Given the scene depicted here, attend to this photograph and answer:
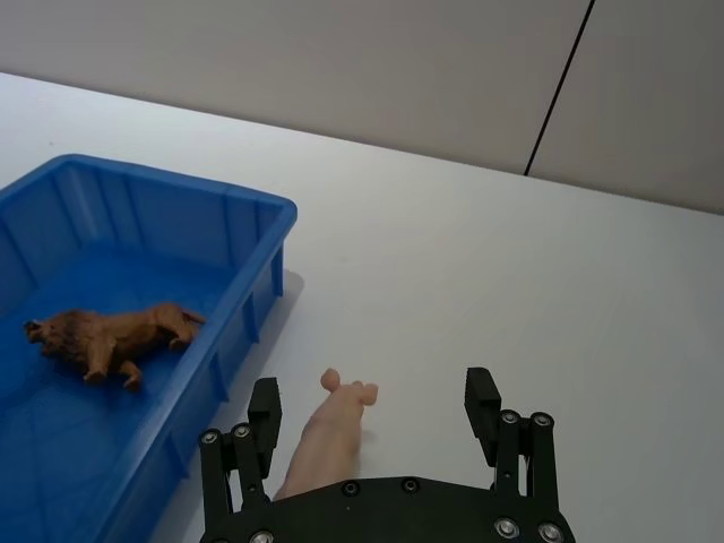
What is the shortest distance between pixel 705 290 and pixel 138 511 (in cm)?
46.0

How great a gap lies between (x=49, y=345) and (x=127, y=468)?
12.8 centimetres

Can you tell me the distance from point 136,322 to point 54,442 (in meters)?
0.07

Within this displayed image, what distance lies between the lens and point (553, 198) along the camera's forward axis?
472mm

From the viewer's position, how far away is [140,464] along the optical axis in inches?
6.52

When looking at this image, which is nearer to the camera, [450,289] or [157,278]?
[157,278]

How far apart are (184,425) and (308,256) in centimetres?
18.7

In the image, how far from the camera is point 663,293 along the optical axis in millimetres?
385

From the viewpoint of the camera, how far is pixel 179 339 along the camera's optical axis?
0.27 meters

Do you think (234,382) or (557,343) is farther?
(557,343)

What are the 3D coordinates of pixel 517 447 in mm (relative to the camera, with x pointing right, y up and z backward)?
(50, -56, -142)

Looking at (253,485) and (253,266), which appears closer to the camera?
(253,485)

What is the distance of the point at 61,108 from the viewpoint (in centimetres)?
51.4

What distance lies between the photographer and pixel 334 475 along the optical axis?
18.9 cm

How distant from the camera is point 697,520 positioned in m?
0.24

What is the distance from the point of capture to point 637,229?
447mm

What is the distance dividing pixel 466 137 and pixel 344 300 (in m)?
0.28

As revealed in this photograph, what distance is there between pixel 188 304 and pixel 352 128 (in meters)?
0.31

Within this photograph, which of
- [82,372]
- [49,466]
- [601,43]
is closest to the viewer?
[49,466]

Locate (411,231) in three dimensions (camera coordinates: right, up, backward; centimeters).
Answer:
(4.7, 3.8, -41.2)

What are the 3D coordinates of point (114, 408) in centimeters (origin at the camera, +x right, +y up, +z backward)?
(-14.1, -7.9, -25.4)

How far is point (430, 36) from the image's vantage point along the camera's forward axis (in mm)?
450

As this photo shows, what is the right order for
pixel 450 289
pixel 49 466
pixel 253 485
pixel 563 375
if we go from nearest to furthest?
pixel 253 485 → pixel 49 466 → pixel 563 375 → pixel 450 289
